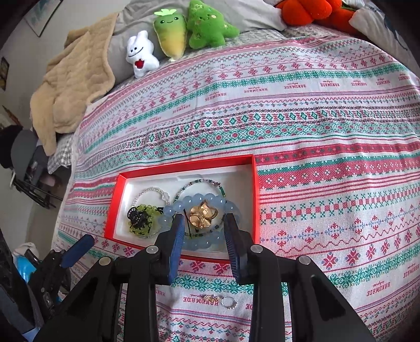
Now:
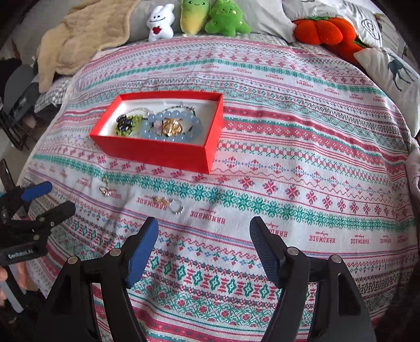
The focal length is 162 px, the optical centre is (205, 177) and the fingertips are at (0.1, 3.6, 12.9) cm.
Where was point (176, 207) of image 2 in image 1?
[228, 303]
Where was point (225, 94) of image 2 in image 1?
[250, 137]
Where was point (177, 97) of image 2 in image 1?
[192, 169]
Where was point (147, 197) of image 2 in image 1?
[194, 296]
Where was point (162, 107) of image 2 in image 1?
[177, 184]
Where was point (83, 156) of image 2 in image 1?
[108, 247]
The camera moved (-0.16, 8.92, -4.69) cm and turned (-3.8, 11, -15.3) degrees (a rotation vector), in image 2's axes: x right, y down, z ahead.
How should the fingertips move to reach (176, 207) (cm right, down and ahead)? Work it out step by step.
Match in image 1: (228, 303)
Lens distortion: too large to triangulate
Depth by eye ≈ 18.8 cm
Right of the camera ≈ -3.5 cm
Down from the camera ≈ 3.6 cm
Offset = (right, down, depth) - fingertips = (-3.5, 3.6, 18.8) - (0.1, 3.6, 12.9) = (-3.6, 0.0, 5.9) cm
If I closed now, would that point be between the fingertips? no
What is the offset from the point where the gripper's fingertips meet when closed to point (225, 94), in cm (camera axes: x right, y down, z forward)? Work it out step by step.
Match in image 1: (250, 137)
Lens distortion: too large to triangulate
Depth by eye ≈ 25.3 cm
Right of the camera ≈ 3.5 cm
Down from the camera ≈ -14.3 cm
Offset = (right, down, depth) - fingertips = (3.5, -14.3, 25.3) - (0.1, 3.6, 12.9) = (3.4, -17.9, 12.4) cm
If I closed now, would that point be between the fingertips? no
